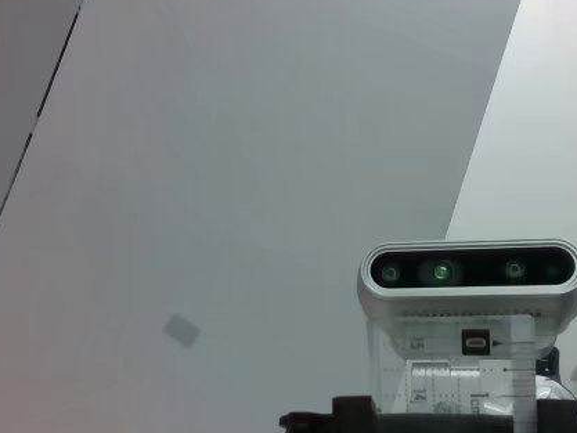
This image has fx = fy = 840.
how about the spot at pixel column 229, row 168, is it farther than 1 metre from the camera
Reply YES or NO.
NO

I need to know if the spot at pixel column 397, row 56 is closer than 1 metre to the camera. Reply YES or NO.
YES

Tell me the distance from the viewpoint to the spot at pixel column 114, row 341.
Close to 0.76 metres.

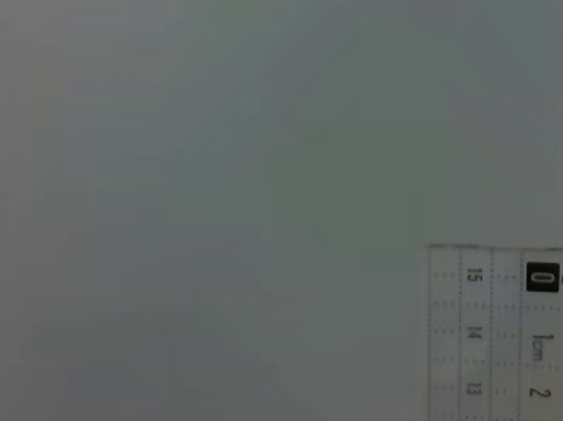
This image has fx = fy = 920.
how about the ruler located at column 521, row 388, is it farther than 0.6 metres from the camera
Reply YES or NO.
NO

I need to know if the spot at pixel column 502, row 253 is closer than 0.3 metres to the camera. Reply YES or NO.
NO

Tell me the distance from the viewpoint to the spot at pixel column 464, row 278.
Close to 0.38 metres.

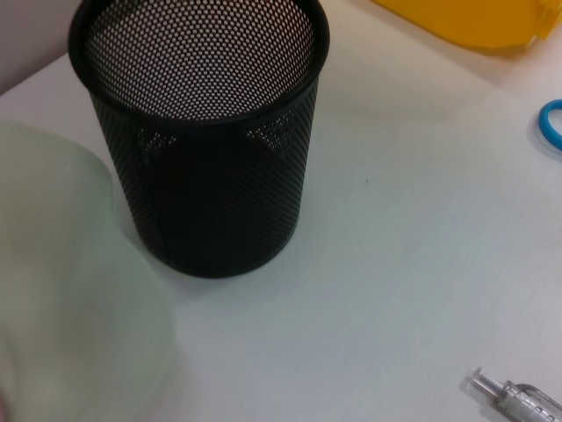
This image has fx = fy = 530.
how about the holder located at column 202, row 132, is it farther than 0.1 metres from the camera
Reply YES or NO.
YES

I need to know if the spot at pixel column 542, row 317 is closer than 0.3 metres to the camera. Reply YES or NO.
YES

Tell me the distance from the viewpoint to the spot at pixel column 188, row 361.
Close to 0.22 metres.

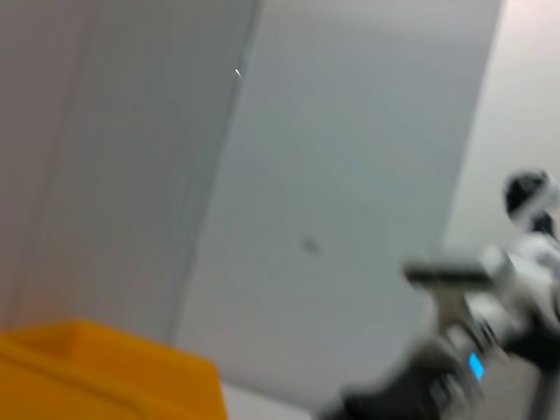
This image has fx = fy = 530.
how about the spot at pixel column 258, row 335, is it farther than 0.36 metres from the camera
Reply YES or NO.
YES

I need to know if the spot at pixel column 29, row 142 is closer than 1.1 metres to the camera. Reply YES or NO.
YES

Tell me the distance from the viewpoint to the spot at pixel column 199, row 143.
Close to 0.90 metres.

